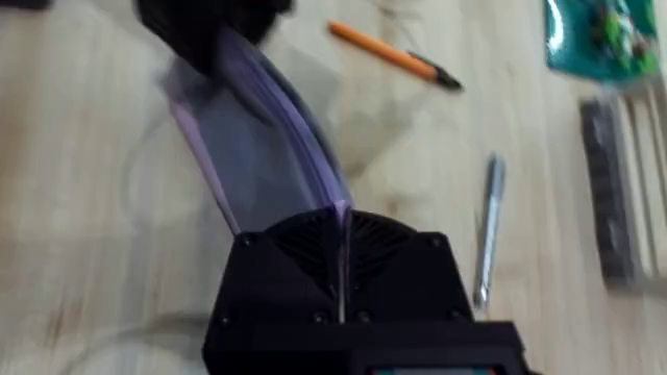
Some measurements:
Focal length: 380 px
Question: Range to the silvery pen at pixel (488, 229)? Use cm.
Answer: 35.9 cm, roughly.

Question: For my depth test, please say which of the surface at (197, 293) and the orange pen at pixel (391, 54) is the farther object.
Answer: The orange pen at pixel (391, 54), it's more distant.

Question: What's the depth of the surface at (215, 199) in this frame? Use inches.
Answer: It's about 12.2 in away.

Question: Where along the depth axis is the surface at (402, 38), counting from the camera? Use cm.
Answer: Somewhere near 39.1 cm.

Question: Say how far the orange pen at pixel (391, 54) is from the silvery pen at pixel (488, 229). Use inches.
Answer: It comes to 7.6 in.

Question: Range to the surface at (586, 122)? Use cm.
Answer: Depth: 41.7 cm.

